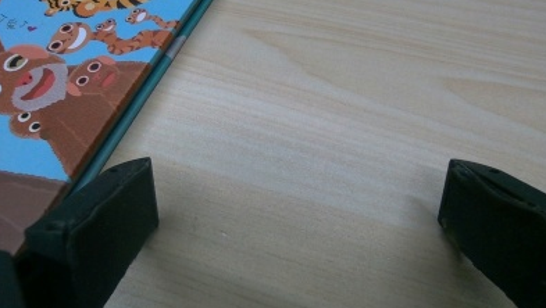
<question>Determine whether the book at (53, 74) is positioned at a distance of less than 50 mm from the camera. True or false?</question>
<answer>False</answer>
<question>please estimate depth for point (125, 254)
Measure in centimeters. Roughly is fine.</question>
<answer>The camera is 7 cm from point (125, 254).</answer>
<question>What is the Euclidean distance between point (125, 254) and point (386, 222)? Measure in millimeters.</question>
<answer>My estimate is 75 mm.</answer>
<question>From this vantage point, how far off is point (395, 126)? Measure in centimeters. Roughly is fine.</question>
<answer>About 11 cm.</answer>
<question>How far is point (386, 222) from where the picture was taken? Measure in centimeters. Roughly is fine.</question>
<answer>Estimated at 10 cm.</answer>
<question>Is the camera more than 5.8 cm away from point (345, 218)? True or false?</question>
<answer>True</answer>
